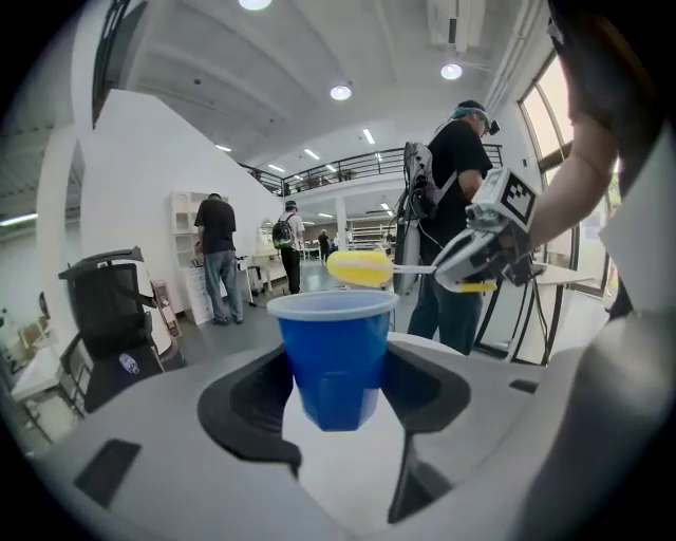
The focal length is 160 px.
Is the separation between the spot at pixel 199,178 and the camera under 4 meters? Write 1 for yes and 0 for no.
1
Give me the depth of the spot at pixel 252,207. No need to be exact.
3.1 meters
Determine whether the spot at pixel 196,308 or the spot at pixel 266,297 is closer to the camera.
The spot at pixel 196,308
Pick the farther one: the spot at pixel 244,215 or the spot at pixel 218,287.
The spot at pixel 244,215
